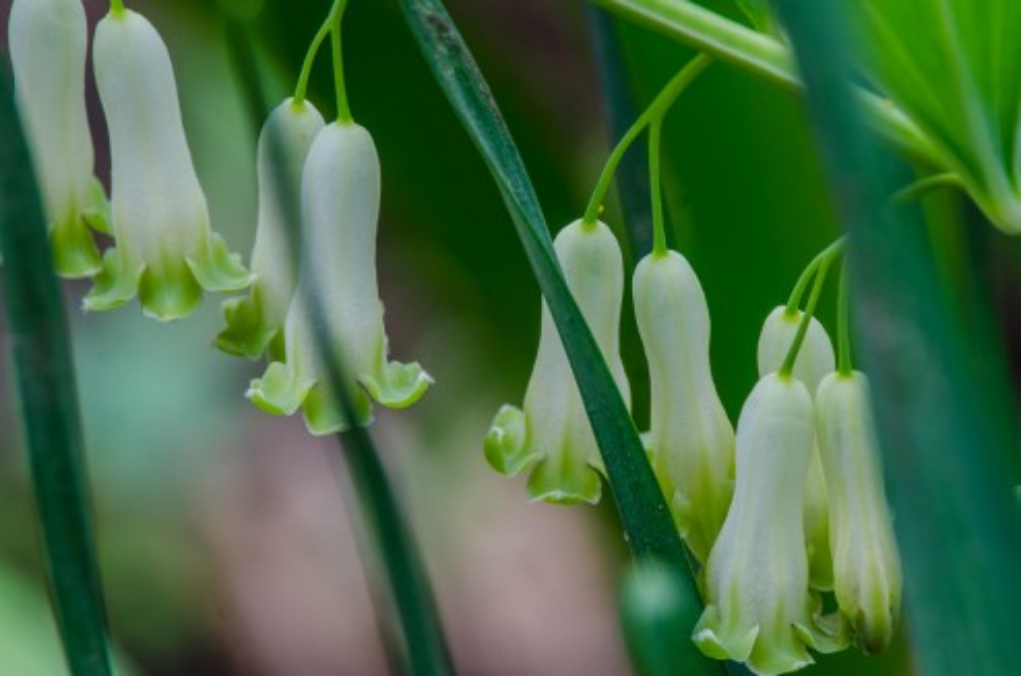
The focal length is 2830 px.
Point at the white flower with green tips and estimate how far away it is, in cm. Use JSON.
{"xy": [335, 296], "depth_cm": 18.3}
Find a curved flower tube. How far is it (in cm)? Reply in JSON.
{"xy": [151, 185], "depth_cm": 18.4}
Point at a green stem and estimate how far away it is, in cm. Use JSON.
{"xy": [641, 127], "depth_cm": 17.7}
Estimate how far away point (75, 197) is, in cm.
18.3
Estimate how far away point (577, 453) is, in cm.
18.6
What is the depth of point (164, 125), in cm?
18.5
